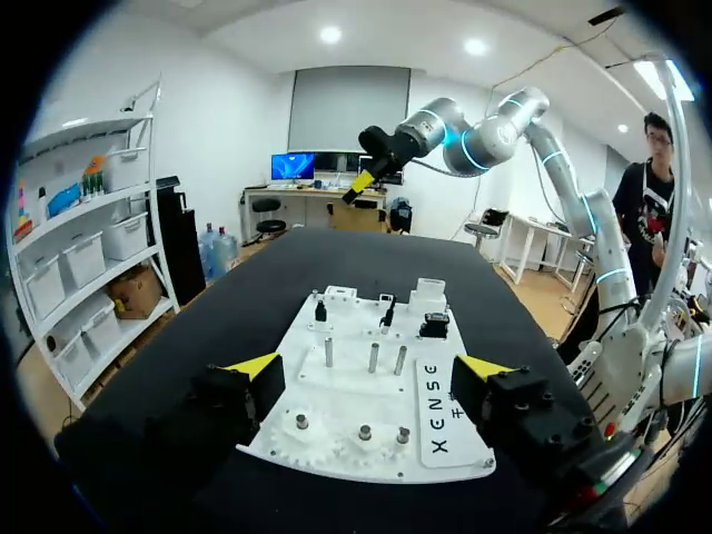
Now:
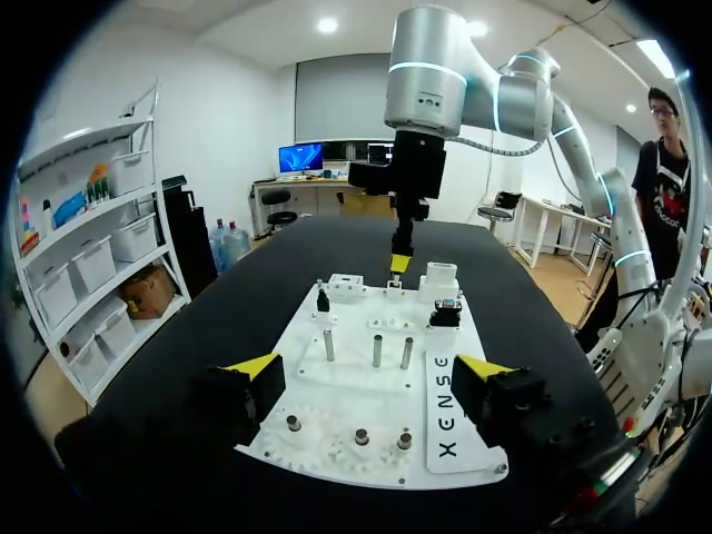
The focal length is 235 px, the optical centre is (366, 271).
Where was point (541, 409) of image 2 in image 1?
on the gripper
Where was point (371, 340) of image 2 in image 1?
[367, 348]
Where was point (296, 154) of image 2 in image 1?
[288, 162]
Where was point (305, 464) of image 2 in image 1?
[311, 461]
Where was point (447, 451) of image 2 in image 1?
[439, 447]
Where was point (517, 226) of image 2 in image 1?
[503, 243]
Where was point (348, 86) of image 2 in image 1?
[344, 97]
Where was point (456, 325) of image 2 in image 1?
[444, 336]
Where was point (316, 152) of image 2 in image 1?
[308, 162]
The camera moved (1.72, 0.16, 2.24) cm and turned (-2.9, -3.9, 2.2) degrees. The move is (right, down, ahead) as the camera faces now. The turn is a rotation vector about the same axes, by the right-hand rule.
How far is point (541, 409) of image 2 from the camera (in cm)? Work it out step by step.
In image 1: it moves with the camera, so can't triangulate
Depth ~ 5.8 cm
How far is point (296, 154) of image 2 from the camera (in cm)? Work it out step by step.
In image 1: (288, 162)
Lens distortion: too large to triangulate
Depth ~ 266.1 cm
